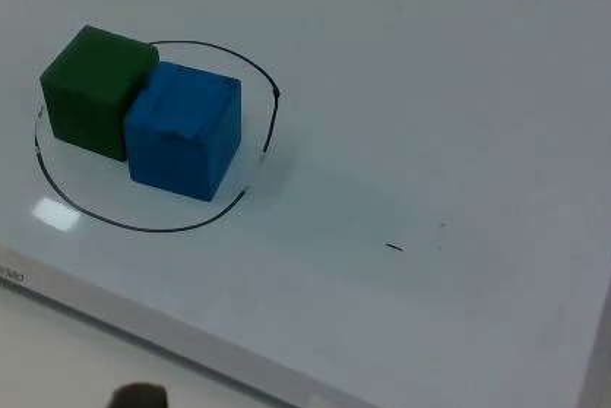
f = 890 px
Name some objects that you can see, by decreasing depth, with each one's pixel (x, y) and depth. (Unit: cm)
green cube: [89, 88]; 47.9 cm
blue cube: [183, 130]; 45.2 cm

